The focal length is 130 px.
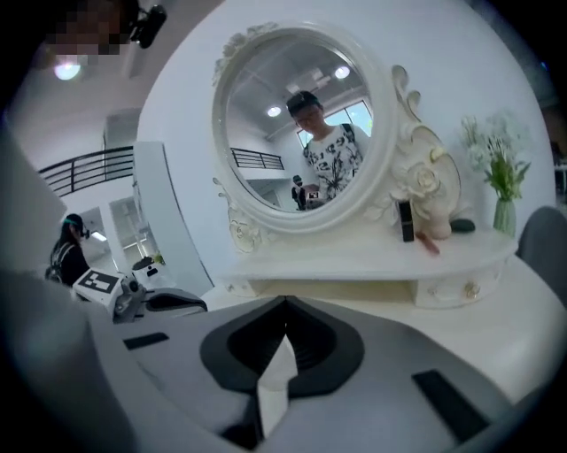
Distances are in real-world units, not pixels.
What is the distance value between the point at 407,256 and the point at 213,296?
587 millimetres

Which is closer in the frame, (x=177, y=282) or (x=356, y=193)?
(x=356, y=193)

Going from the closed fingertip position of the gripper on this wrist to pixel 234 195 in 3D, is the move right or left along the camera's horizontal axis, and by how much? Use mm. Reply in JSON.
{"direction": "left", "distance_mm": 161}

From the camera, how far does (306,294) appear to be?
0.320 m

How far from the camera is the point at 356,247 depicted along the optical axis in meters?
0.274

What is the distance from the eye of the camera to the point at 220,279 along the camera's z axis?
41.6 centimetres

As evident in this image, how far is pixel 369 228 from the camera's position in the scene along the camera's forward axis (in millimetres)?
261

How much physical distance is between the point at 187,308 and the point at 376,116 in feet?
1.448

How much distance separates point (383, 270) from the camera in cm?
16.7

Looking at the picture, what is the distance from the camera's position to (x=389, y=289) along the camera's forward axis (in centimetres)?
21.9

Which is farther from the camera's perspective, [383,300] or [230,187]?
[230,187]

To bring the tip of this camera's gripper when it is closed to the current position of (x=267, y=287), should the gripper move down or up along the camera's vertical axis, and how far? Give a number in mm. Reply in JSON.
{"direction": "down", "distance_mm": 136}

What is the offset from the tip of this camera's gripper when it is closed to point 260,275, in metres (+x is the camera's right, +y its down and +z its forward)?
(-0.052, 0.061, 0.201)

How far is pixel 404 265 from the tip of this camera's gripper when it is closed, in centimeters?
18.6

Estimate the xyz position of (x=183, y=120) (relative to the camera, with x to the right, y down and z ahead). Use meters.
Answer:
(-0.571, -0.610, 0.527)

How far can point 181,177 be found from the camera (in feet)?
2.305

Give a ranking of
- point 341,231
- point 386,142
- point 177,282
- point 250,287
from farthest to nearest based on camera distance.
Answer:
point 177,282, point 250,287, point 341,231, point 386,142

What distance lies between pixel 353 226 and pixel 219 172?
1.504ft

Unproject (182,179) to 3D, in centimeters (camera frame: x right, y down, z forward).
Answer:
(-63.8, -30.9, 69.6)

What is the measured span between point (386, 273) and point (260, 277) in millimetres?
256

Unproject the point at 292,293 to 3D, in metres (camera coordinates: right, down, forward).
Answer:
(0.022, 0.178, 0.344)

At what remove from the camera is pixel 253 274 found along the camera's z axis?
1.055ft

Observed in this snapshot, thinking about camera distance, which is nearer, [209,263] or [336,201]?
[336,201]

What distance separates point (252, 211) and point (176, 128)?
0.831 meters

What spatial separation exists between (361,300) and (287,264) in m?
0.178

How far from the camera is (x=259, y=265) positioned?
0.362 m

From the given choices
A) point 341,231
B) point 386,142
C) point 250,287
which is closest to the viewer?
point 386,142
